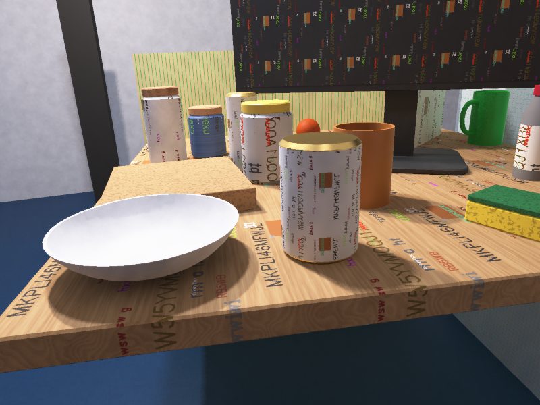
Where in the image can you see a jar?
(264, 138)

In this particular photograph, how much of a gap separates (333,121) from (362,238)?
2.458 ft

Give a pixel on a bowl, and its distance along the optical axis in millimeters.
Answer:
(142, 236), 416 millimeters

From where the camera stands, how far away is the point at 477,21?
599 mm

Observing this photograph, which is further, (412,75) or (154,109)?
(154,109)

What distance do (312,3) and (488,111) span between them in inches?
16.72

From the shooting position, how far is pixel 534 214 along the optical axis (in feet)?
1.23

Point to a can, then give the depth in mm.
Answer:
(320, 196), 325 mm

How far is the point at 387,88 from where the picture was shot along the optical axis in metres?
0.67

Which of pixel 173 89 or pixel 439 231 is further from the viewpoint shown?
pixel 173 89

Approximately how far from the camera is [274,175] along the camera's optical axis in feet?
1.95

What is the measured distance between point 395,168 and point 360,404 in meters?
0.64

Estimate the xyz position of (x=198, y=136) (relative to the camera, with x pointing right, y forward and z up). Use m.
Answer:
(-0.145, 0.777, 0.133)

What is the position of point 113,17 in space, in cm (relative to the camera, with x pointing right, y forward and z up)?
(-102.8, 252.3, 121.3)

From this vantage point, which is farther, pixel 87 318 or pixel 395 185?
pixel 395 185

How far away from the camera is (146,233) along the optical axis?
0.42 m

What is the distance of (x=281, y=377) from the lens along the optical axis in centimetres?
104.1

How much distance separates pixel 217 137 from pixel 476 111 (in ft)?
1.78

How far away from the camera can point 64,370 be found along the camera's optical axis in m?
1.10

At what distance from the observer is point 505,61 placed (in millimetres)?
605
